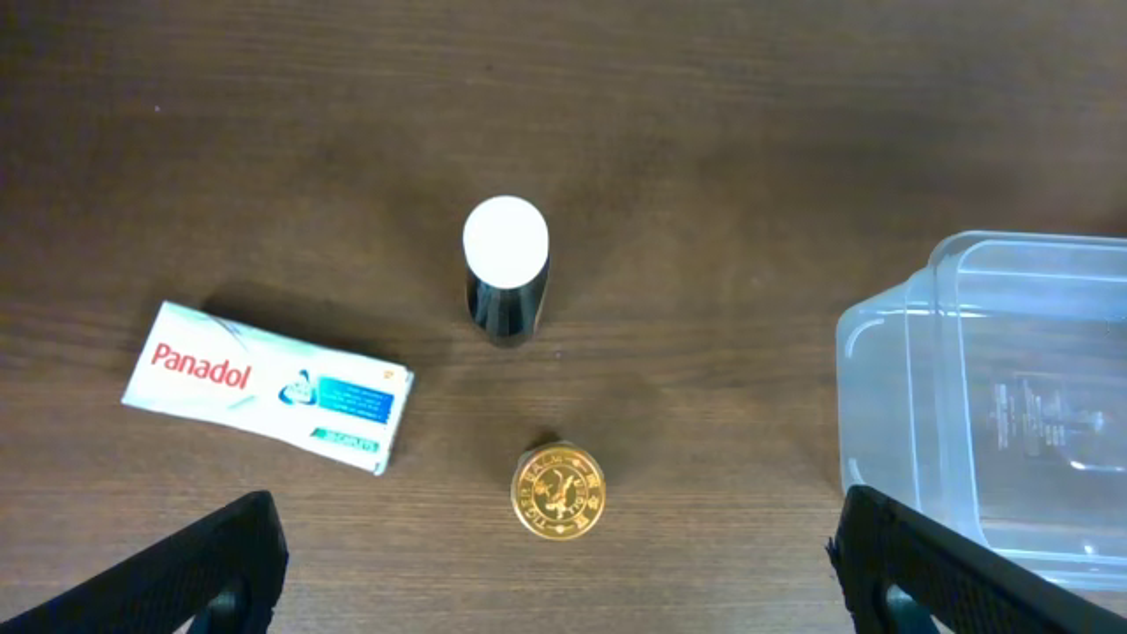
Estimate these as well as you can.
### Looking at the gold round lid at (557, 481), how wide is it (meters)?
0.040 meters

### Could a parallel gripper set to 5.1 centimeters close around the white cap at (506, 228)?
Yes

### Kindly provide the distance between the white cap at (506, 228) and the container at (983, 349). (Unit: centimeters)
28.9 centimeters

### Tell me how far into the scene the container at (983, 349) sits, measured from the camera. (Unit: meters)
0.321 meters

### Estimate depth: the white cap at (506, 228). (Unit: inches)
7.9 inches

